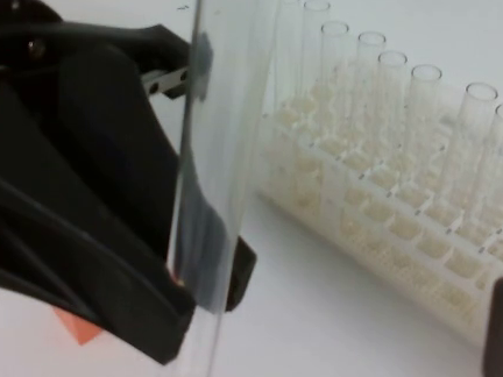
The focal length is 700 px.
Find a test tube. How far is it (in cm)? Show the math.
Position in the image: (425, 76)
Endpoints: (406, 122), (435, 125)
Span in pixels = √((435 − 406)² + (125 − 122)²) = 29 px
Actual span ≈ 1.6 cm
Depth = focal length × actual span ÷ span in pixels = 700 × 1.6 ÷ 29 = 38.6 cm
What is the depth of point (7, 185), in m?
0.15
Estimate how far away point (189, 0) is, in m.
0.66
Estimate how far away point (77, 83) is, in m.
0.18
